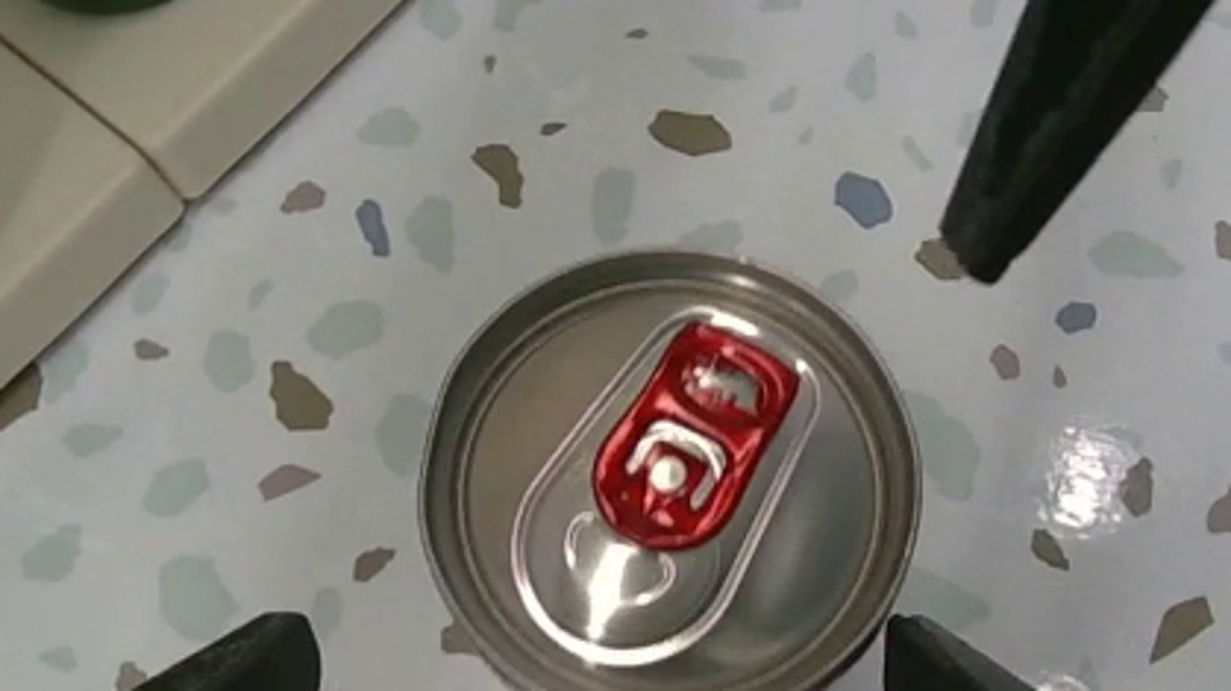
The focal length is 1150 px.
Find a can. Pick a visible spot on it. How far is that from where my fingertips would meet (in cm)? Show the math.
Where the fingertips would meet: at (595, 640), depth: about 14.8 cm
Can: at (671, 486), depth: about 11.7 cm
Ahead = object depth - fingertip depth = 11.7 - 14.8 = -3.1 cm
Right of the fingertips: about 0.9 cm
Down from the fingertips: about -2.1 cm
Distance = sqrt(ahead^2 + right^2 + down^2) = sqrt((-3.1)^2 + 0.9^2 + (-2.1)^2) = 3.9 cm
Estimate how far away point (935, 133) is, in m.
0.281
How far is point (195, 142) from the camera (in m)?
0.263
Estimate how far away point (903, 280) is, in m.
0.269
